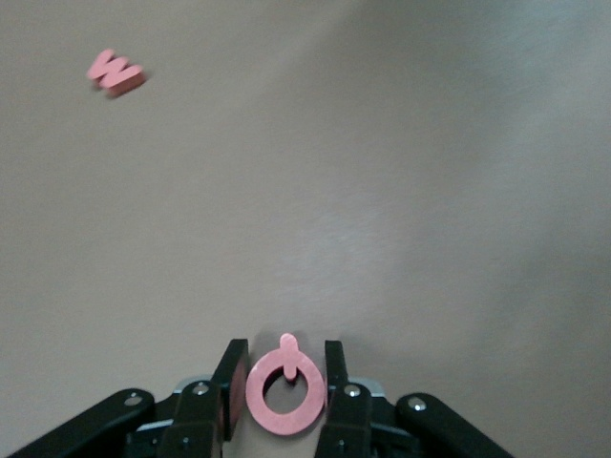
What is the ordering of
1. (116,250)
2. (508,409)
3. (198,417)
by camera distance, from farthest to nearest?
(116,250) > (508,409) > (198,417)

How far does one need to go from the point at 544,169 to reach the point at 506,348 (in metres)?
0.10

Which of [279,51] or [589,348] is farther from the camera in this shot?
[279,51]

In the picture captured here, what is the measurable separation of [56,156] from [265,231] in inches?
5.45

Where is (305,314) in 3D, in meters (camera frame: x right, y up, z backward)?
(-0.002, -0.037, -0.169)

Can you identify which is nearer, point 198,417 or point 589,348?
point 198,417

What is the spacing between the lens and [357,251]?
17.9cm

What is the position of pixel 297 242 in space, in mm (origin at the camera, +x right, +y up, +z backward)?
(-5, -5, -184)

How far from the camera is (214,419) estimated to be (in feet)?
0.32

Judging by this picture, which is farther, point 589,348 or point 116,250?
point 116,250

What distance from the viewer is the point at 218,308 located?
0.17m

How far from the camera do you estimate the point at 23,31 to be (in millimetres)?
267

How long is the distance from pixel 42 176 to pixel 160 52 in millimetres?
110

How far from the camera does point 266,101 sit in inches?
8.76

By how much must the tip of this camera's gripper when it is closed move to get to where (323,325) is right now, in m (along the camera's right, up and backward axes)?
(0.017, 0.021, -0.002)

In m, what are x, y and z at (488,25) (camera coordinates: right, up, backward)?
(0.115, 0.133, -0.235)

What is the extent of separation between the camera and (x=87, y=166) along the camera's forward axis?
8.38 inches

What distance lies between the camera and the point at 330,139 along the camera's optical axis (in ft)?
0.68

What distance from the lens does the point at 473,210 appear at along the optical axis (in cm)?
18.3

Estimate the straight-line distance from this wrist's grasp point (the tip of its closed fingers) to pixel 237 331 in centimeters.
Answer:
2.8

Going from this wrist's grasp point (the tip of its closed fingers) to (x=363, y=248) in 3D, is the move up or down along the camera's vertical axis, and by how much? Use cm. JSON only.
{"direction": "up", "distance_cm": 5.5}

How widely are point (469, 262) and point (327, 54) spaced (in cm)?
15.5

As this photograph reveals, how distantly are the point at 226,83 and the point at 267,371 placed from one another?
0.17m

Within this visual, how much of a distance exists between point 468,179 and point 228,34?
0.603 feet

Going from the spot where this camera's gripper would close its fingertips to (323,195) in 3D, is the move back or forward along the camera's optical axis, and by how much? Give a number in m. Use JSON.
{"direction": "forward", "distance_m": 0.029}

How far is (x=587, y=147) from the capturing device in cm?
19.3

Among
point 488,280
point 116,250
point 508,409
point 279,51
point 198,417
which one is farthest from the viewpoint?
point 279,51
